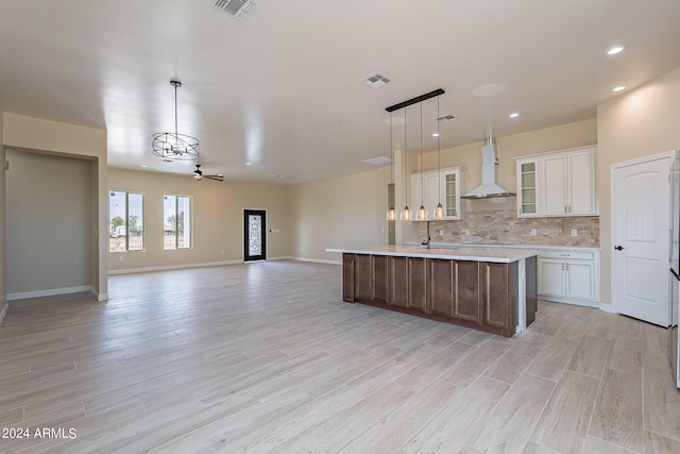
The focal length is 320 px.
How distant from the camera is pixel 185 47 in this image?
3.01 metres

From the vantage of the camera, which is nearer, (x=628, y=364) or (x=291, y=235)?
(x=628, y=364)

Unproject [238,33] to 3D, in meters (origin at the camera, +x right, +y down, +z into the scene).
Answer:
(-0.91, -1.73, 2.82)

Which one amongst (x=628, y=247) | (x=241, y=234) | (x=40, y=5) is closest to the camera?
(x=40, y=5)

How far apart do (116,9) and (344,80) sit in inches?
87.3

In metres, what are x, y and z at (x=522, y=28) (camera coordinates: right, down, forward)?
(1.61, -1.75, 2.79)

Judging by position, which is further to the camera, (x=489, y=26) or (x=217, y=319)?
(x=217, y=319)

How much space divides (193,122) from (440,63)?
12.8 ft

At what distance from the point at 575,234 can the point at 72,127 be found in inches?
337

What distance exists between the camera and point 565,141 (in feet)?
17.6

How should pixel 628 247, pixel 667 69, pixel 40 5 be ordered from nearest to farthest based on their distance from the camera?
1. pixel 40 5
2. pixel 667 69
3. pixel 628 247

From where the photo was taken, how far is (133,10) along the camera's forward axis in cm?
249

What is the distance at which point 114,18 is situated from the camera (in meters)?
2.58

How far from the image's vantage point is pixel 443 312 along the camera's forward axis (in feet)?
13.2

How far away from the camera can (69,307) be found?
16.5 ft

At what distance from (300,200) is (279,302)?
742cm

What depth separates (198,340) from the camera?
3525mm

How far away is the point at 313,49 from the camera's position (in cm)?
310

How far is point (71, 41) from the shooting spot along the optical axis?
290 centimetres

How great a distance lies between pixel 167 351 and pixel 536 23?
15.2ft

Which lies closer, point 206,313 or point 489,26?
point 489,26

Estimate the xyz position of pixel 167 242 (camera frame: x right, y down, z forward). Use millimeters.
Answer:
(-5410, 499, 9891)

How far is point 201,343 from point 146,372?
2.28 ft
